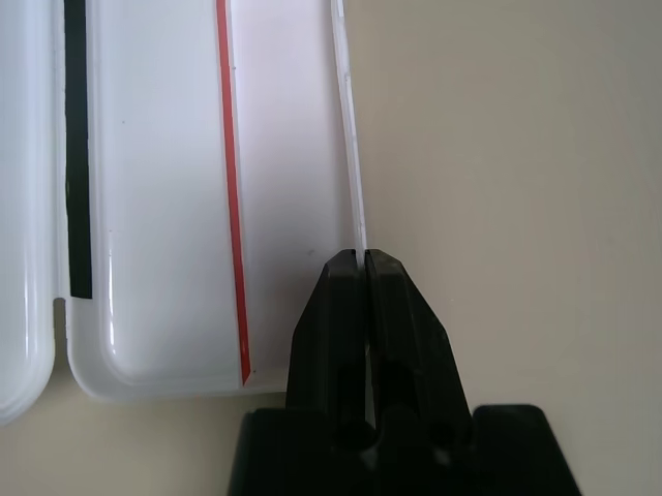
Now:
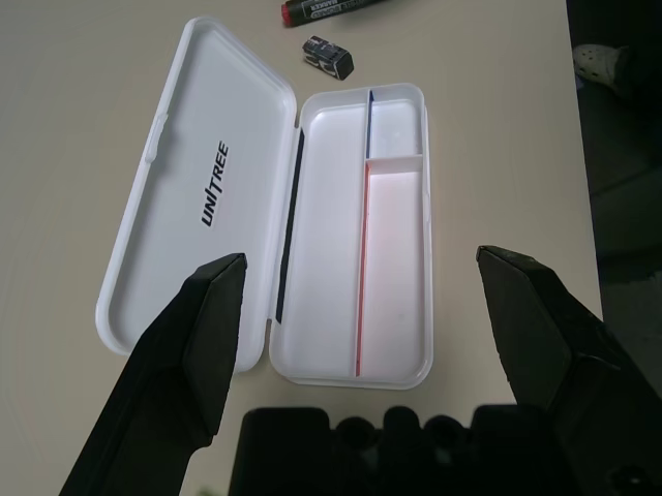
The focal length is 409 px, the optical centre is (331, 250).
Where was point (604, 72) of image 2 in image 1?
out of view
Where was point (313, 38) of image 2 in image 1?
out of view
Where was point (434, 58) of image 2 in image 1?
out of view
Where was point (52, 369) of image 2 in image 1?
out of view
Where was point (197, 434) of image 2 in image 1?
on the gripper
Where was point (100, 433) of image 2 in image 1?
on the gripper
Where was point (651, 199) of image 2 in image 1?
out of view
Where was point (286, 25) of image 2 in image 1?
out of view
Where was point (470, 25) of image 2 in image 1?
out of view
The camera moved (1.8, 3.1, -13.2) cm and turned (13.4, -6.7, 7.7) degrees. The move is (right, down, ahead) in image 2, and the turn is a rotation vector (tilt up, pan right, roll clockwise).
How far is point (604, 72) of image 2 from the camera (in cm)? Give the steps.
Same point in image 1: out of view, so can't triangulate
Depth by eye: about 111.0 cm
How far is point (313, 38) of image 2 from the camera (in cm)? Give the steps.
Same point in image 1: out of view, so can't triangulate
Depth by eye: about 31.3 cm
